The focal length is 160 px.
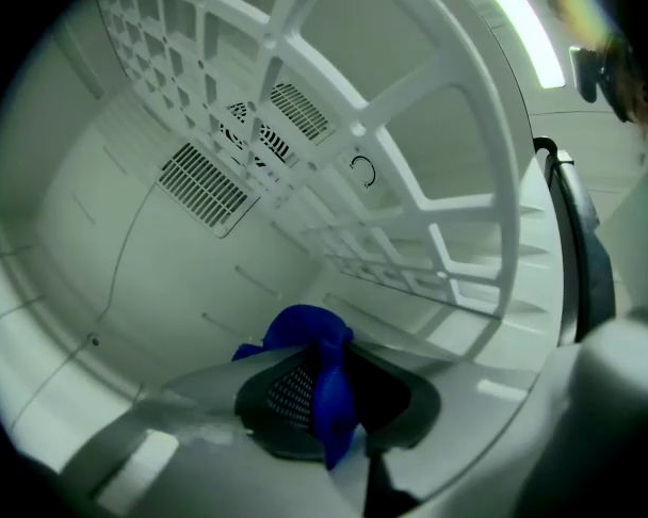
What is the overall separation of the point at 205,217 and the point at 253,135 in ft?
0.349

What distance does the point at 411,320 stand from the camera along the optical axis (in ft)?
0.313

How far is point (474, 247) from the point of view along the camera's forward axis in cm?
8.9

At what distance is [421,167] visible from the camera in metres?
0.189

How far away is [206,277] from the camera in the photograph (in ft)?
0.452

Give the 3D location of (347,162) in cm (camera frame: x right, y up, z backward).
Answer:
(3.2, 13.0, -19.6)

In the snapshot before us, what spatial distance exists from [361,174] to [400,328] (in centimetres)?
20.1

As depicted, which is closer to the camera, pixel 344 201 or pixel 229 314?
pixel 344 201

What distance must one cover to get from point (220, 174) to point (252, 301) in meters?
0.134

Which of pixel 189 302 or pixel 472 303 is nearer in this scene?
pixel 472 303

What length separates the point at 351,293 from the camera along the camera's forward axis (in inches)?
5.98

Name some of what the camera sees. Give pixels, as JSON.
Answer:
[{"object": "blue cloth", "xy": [300, 326]}]

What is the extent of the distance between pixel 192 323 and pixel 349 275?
0.171 meters

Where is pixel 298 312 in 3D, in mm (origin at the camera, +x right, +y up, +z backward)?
(-18, -38, -110)

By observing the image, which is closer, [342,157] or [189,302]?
[189,302]

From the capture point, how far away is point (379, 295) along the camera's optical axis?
12.7 cm

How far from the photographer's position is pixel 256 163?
137 mm

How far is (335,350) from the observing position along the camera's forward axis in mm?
94
